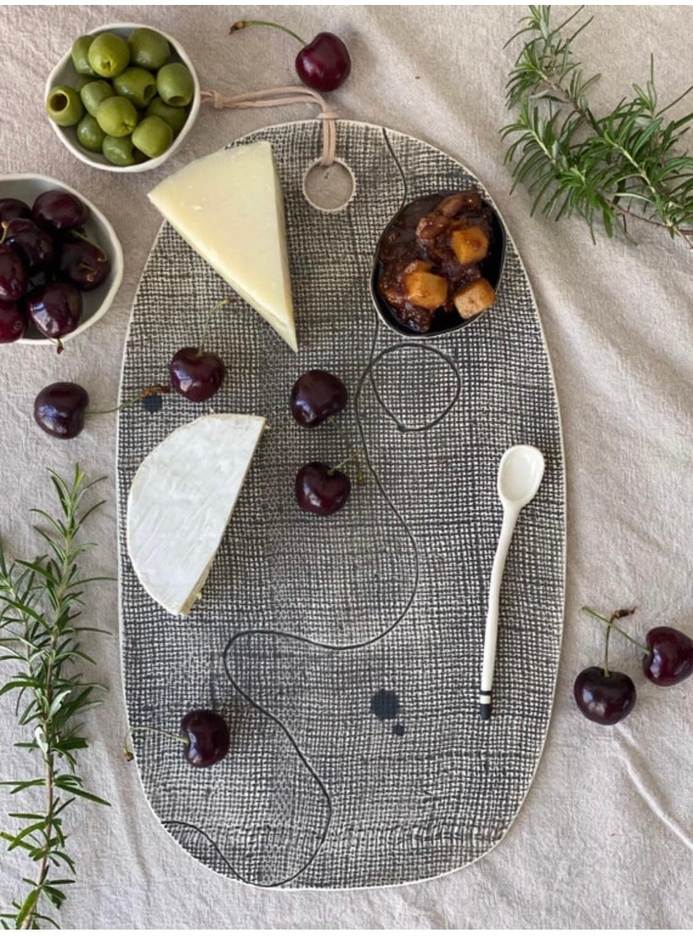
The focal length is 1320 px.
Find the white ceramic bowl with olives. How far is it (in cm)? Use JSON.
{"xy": [122, 97], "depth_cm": 58.9}
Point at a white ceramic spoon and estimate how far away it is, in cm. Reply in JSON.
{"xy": [512, 502], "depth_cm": 62.1}
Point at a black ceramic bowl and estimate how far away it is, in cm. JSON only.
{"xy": [442, 317], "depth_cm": 62.1}
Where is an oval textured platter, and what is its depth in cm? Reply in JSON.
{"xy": [354, 576], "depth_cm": 62.9}
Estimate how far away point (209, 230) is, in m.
0.605
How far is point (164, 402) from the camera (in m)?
0.629
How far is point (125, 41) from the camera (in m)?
0.602
